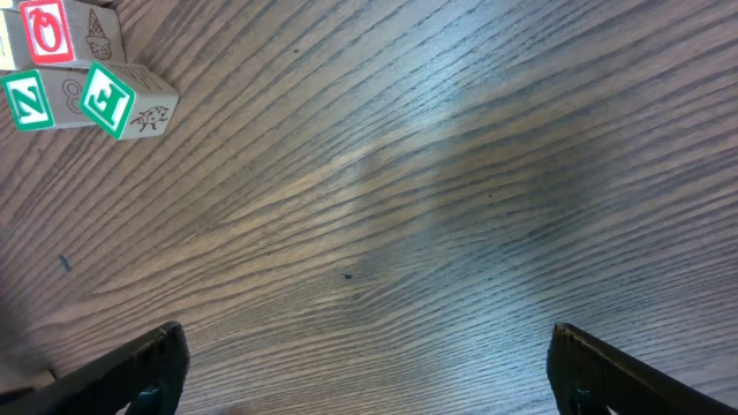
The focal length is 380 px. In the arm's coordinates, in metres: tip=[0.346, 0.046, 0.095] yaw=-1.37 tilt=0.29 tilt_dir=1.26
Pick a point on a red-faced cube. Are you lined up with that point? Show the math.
Red-faced cube: at (73, 28)
Spot straight below the gripper: (418, 218)
Error right in the image ~ -0.176 m
Error up in the image ~ 0.093 m
Image right, in the arm's axes = (cos(yaw), sin(yaw)) = (cos(-1.37), sin(-1.37)) = (0.199, -0.980)
Image up, in the arm's axes = (-sin(yaw), cos(yaw)) = (0.980, 0.199)
Move = error right * image right + error up * image up = -0.176 * (0.199, -0.980) + 0.093 * (0.980, 0.199) = (0.056, 0.191) m
New position = tip + move = (0.346, 0.046) + (0.056, 0.191) = (0.402, 0.237) m
Length of the move = sqrt(0.056**2 + 0.191**2) = 0.199 m
Lined up (within 0.02 m)? 0.199 >= 0.02, so no
